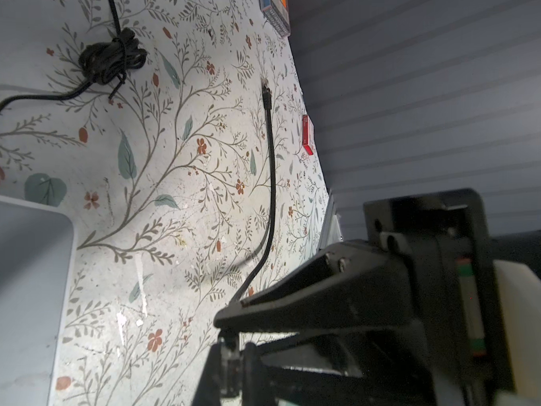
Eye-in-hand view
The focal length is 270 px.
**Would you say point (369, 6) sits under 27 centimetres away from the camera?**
No.

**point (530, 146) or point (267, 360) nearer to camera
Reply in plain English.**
Point (267, 360) is closest.

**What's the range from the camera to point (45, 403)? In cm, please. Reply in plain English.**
Roughly 10.1 centimetres from the viewpoint.

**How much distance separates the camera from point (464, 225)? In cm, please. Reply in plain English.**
Roughly 10.2 centimetres.

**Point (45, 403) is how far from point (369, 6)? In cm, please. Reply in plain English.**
My estimate is 67.1 centimetres.

